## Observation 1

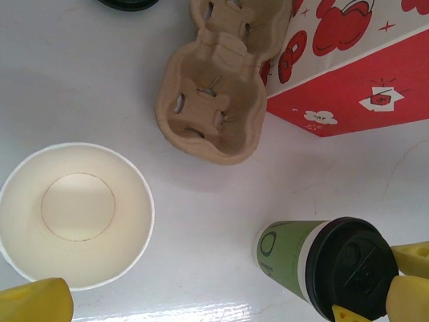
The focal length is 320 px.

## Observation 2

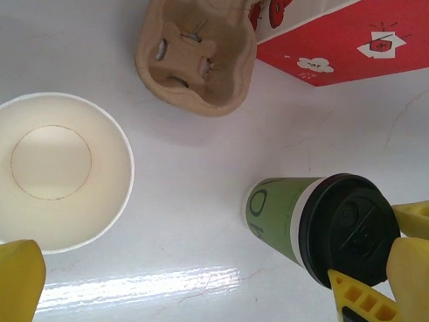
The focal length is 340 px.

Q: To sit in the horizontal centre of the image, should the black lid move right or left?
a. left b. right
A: a
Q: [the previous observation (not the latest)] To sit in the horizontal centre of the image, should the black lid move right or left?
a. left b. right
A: a
